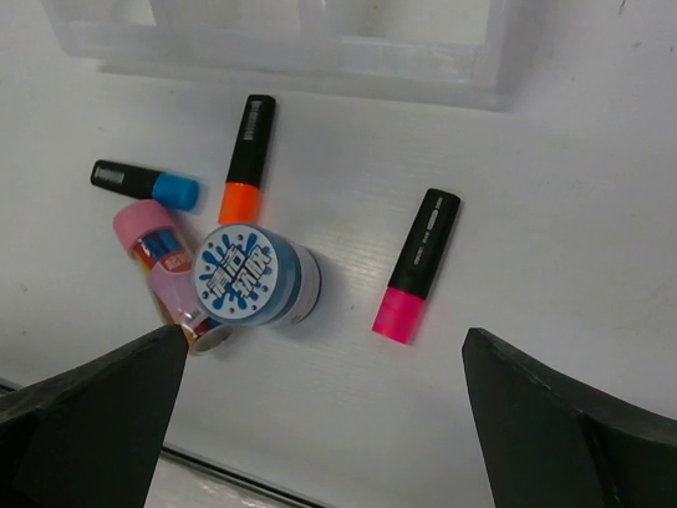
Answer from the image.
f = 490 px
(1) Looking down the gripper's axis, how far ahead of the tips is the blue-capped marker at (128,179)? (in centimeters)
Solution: roughly 23.5 cm
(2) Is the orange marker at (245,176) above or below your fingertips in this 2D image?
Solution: above
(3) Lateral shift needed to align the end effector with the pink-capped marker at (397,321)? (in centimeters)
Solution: 4.2 cm right
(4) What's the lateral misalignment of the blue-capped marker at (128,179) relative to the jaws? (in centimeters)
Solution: 17.0 cm left
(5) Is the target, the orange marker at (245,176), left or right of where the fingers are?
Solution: left
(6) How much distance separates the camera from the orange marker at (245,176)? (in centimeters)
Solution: roughly 36.6 cm
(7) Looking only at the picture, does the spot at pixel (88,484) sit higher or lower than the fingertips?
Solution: lower
